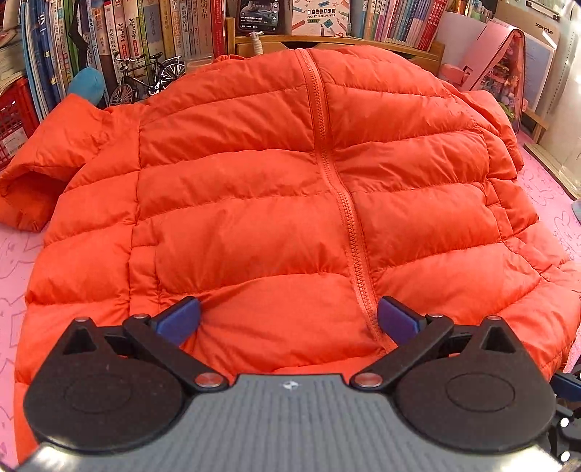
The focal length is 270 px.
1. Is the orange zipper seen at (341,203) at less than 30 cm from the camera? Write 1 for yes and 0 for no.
1
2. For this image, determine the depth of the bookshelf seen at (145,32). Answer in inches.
Approximately 12.2 in.
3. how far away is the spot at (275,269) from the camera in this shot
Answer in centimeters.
15.0 cm or so.
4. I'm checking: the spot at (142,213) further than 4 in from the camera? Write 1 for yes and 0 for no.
1
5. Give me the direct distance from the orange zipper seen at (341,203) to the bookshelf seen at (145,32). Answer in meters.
~0.451 m
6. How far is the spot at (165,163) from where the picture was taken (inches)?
I'd estimate 7.6 in.
